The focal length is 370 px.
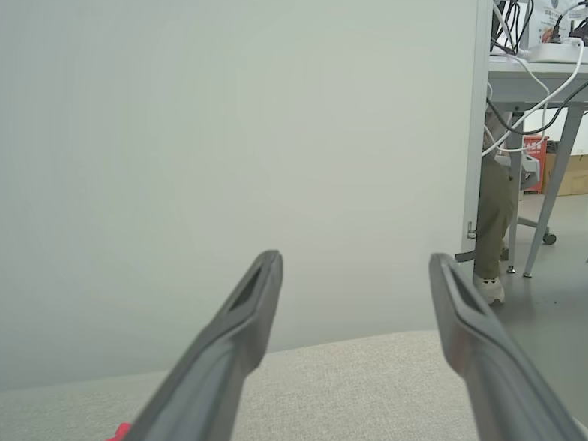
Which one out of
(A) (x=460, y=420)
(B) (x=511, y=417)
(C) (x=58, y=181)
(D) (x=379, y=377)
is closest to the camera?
(B) (x=511, y=417)

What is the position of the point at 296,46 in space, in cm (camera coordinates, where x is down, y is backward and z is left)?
(-27.4, -58.8, -0.5)

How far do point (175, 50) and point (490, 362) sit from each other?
24.44 inches

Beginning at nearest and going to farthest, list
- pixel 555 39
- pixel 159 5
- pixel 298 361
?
pixel 298 361, pixel 159 5, pixel 555 39

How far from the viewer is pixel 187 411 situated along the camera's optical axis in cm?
6.3

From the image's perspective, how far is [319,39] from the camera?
1.927 feet

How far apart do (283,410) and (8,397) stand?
320 millimetres

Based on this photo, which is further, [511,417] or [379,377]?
[379,377]

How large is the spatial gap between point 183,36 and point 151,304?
44.3 centimetres

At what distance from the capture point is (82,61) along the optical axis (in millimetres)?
573

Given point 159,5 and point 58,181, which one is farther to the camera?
point 58,181

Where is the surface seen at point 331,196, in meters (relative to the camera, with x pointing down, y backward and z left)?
(-0.043, -0.653, -0.067)

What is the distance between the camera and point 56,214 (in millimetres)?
625

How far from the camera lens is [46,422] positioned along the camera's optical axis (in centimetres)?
38.6

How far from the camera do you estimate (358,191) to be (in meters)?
0.655

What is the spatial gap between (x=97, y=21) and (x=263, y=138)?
282mm

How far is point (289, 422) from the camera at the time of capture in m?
0.350

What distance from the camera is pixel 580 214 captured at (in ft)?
7.467

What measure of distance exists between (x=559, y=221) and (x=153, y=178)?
2.499 m

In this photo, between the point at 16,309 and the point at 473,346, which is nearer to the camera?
the point at 473,346

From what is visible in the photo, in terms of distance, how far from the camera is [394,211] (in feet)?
2.199

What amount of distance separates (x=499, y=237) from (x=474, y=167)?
1.934ft

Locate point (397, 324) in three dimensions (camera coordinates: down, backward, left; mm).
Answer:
(214, -732, -213)
